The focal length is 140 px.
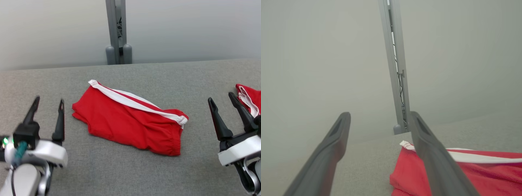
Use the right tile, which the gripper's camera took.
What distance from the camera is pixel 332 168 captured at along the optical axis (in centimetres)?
6.9

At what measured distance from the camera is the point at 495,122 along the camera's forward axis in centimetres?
42.1

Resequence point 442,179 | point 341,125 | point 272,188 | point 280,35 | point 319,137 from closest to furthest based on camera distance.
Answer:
point 442,179, point 341,125, point 272,188, point 280,35, point 319,137

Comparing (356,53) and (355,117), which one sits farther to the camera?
(355,117)

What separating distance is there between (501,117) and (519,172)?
271 millimetres

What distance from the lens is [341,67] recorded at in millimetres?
591

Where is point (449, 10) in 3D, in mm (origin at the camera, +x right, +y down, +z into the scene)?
(229, -345, 593)

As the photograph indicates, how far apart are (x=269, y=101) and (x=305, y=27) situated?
1.163 feet

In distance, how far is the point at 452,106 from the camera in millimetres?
740

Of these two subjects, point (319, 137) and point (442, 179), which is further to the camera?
point (319, 137)

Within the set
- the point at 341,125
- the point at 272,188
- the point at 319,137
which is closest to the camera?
the point at 341,125

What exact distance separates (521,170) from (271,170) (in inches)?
21.81

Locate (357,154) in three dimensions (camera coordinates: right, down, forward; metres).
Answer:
(-0.088, 0.148, 0.368)

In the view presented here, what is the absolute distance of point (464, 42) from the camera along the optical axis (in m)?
0.643

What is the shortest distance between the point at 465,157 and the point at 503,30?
65.2 cm

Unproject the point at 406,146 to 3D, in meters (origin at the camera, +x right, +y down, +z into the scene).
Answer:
(0.035, 0.110, 0.326)

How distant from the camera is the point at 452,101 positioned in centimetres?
73.0

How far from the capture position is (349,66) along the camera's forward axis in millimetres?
594

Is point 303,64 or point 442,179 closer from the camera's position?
point 442,179

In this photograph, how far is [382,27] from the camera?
57.1cm

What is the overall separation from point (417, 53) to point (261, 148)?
0.870 m

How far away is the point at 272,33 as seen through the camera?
507 mm

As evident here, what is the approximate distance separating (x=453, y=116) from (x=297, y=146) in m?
0.799
